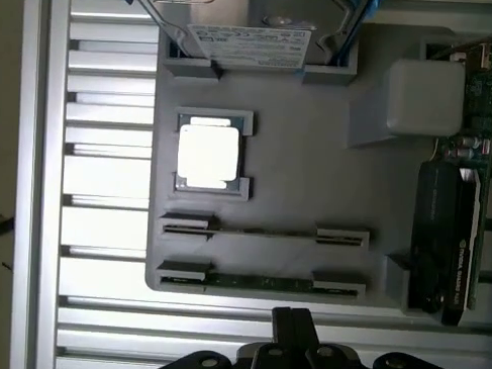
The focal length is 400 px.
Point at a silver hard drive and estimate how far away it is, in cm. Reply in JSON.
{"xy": [234, 15], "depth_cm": 18.1}
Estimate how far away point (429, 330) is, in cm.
29.9
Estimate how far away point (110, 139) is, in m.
0.306
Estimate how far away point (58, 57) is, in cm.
30.6
